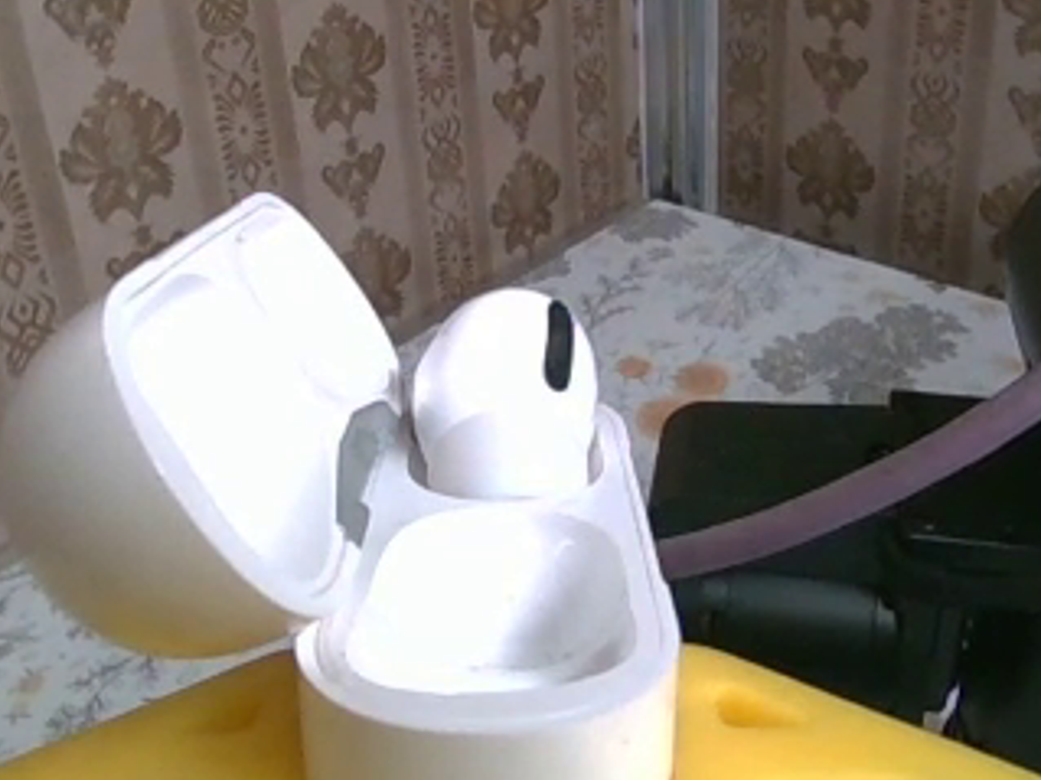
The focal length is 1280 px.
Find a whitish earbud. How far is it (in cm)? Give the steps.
Pixel: (504, 383)
Endpoints: (412, 393), (595, 393)
Span in the image = 595 - 412 = 183 px
Real span ≈ 1.4 cm
Depth = focal length * real span / span in the image = 1280 * 1.4 / 183 = 9.8 cm
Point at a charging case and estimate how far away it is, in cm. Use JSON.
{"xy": [491, 644], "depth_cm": 7.4}
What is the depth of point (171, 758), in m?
0.074
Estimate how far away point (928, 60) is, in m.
0.788
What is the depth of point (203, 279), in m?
0.081
